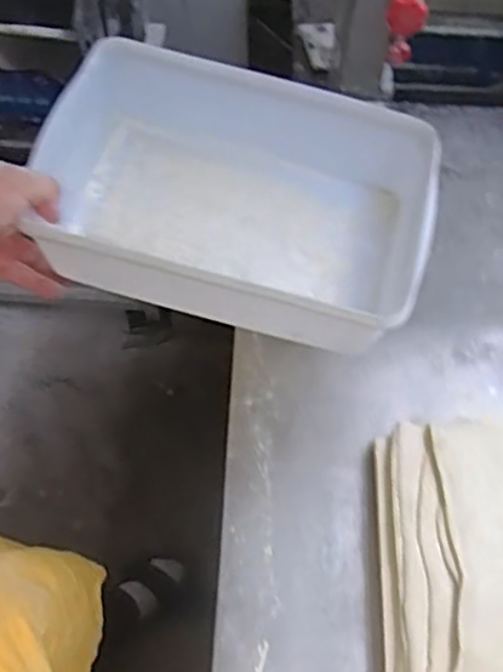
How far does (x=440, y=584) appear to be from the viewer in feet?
1.802

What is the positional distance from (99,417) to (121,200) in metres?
0.900

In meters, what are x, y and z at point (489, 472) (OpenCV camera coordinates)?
(0.200, 0.115, 0.582)

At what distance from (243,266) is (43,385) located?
3.193 feet

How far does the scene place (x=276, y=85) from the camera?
0.626 meters

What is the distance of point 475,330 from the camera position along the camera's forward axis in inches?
28.52

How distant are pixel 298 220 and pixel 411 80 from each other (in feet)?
1.539

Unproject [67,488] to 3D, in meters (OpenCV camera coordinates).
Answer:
(-0.359, 0.298, 1.418)

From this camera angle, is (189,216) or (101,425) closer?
(189,216)

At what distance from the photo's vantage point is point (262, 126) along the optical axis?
0.648 metres

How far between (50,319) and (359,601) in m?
1.152

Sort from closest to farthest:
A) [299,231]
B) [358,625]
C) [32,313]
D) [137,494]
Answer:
[358,625] < [299,231] < [137,494] < [32,313]

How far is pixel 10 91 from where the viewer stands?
3.599 ft

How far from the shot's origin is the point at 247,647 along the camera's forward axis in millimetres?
566

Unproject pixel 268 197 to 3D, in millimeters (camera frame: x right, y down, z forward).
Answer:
(16, -132, 667)

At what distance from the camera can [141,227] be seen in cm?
68.0

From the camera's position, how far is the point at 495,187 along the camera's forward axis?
2.769ft

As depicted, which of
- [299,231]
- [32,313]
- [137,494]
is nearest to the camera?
[299,231]

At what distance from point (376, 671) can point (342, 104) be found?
0.479 m

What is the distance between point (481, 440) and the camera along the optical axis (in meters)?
0.592

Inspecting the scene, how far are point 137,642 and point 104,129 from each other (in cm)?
88.2

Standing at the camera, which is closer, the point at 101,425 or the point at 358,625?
the point at 358,625

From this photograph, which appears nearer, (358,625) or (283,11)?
(358,625)
